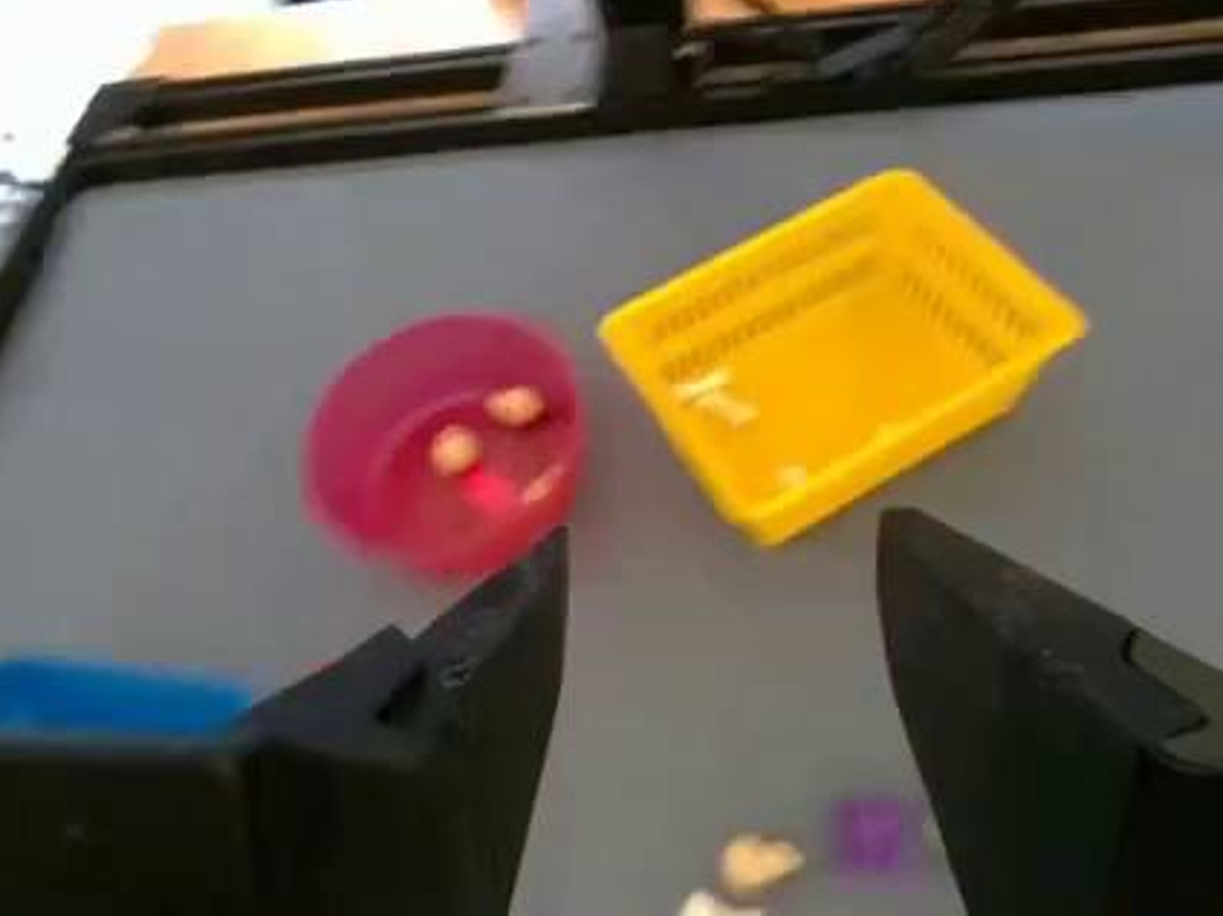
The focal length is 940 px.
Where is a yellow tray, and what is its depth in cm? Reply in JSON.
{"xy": [831, 351], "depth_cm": 41.8}
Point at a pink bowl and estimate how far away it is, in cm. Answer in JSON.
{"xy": [412, 365], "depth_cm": 41.6}
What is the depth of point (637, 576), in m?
0.37
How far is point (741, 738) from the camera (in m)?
0.33
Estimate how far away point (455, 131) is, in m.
0.54
